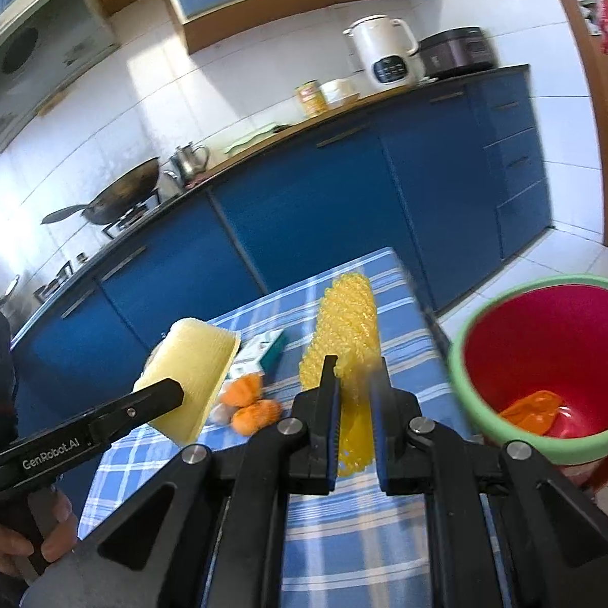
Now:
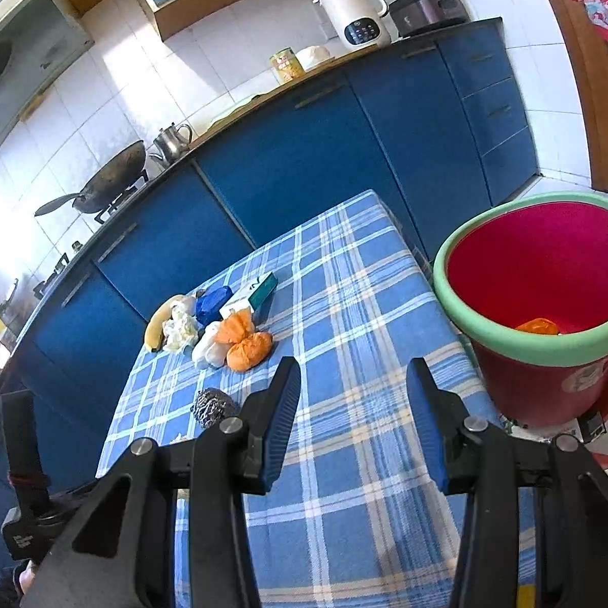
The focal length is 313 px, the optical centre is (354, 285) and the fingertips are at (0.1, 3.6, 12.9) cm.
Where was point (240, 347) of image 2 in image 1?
[247, 411]
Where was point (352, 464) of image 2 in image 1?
[357, 548]
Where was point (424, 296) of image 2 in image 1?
[441, 386]
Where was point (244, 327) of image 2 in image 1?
[253, 392]
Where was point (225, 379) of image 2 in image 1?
[230, 438]
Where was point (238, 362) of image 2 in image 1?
[244, 427]
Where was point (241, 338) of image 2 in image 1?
[248, 403]
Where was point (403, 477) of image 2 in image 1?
[408, 566]
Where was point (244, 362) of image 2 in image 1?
[250, 428]
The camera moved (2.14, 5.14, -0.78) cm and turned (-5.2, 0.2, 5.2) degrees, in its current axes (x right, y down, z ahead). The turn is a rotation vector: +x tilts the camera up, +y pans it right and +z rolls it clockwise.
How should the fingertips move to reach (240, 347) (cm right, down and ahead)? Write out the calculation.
Same point in image 1: (247, 411)
Lens distortion: too large to triangulate
Depth by eye ≈ 32.8 cm
Right of the camera ≈ -12.8 cm
Down from the camera ≈ 6.9 cm
From the fingertips = (right, down, depth) − fingertips = (-12.8, 6.9, 32.8) − (0.1, 3.6, 12.9) = (-12.9, 3.3, 19.9) cm
Between the fingers? no
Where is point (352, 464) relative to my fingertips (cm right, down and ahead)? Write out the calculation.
Same point in image 1: (357, 548)
Lens distortion: too large to triangulate
Depth by eye ≈ 19.7 cm
Right of the camera ≈ -0.2 cm
Down from the camera ≈ 12.8 cm
From the fingertips = (right, down, depth) − fingertips = (-0.2, 12.8, 19.7) − (0.1, 3.6, 12.9) = (-0.3, 9.2, 6.8) cm
Between the fingers? no
